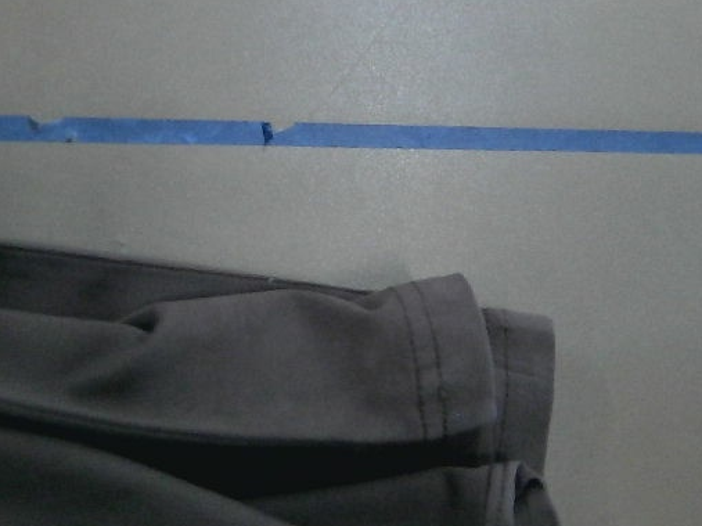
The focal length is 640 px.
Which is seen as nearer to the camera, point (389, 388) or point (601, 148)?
point (389, 388)

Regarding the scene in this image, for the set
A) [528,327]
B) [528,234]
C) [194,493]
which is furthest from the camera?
[528,234]

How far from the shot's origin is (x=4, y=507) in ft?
0.59

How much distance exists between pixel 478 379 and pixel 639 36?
178mm

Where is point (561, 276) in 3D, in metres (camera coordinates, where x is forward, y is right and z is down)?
(0.230, 0.075, 0.005)

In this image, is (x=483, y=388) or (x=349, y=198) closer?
(x=483, y=388)

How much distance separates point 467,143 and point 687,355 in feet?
0.36

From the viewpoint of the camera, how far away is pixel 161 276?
0.21 metres

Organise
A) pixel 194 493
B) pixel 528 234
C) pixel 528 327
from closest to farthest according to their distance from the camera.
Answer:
pixel 194 493 → pixel 528 327 → pixel 528 234

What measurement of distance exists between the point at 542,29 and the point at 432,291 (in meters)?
0.14

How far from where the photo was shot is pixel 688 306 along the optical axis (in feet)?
0.77

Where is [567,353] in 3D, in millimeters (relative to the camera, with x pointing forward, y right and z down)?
(220, 74, 31)

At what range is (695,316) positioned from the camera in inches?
9.19

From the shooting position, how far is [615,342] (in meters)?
0.23

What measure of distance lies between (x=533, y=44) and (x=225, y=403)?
190mm

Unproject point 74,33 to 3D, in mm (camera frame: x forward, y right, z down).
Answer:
(232, -101, -84)

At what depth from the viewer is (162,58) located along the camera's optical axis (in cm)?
23.4

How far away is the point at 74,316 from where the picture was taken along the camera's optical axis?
0.647 ft

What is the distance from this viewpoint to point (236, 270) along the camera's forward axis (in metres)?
0.21

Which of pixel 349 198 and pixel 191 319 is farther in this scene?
pixel 349 198

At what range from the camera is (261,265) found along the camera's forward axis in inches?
8.39

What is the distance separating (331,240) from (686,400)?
0.13 meters

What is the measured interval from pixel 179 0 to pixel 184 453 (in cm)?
16.7
